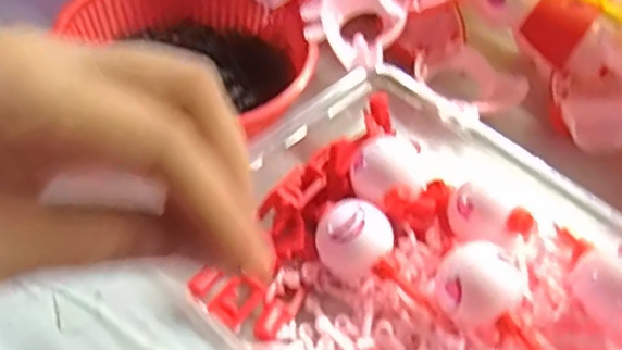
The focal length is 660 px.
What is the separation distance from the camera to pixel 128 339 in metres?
0.291

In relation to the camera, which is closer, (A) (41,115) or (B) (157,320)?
(A) (41,115)

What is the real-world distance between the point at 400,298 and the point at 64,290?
0.499 ft

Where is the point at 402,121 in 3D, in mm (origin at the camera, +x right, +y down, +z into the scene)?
(49, -29, 351)

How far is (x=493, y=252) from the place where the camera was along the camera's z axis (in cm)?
27.0

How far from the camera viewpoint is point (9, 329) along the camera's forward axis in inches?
11.31

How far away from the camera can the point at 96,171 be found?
0.159m

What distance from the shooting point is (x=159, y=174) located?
0.533 ft

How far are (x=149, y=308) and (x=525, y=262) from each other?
171mm

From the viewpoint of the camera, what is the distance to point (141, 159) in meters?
0.159

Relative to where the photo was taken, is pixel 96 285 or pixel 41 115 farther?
pixel 96 285

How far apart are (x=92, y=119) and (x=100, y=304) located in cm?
17.1

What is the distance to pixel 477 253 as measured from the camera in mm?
272

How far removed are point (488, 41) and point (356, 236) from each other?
0.665ft

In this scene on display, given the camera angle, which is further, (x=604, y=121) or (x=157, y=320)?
(x=604, y=121)

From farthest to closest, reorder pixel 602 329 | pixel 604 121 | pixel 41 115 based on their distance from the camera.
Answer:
pixel 604 121
pixel 602 329
pixel 41 115

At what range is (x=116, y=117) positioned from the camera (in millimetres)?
152

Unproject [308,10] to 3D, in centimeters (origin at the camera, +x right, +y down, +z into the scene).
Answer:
(-0.1, -9.1, 36.6)

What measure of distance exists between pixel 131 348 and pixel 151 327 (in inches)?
0.50

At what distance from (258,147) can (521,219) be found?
121 millimetres

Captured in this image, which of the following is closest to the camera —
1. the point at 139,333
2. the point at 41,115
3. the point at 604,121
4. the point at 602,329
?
the point at 41,115

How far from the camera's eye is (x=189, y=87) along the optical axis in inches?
6.93

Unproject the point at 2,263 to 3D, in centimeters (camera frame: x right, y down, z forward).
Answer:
(-7.6, 2.2, 16.4)
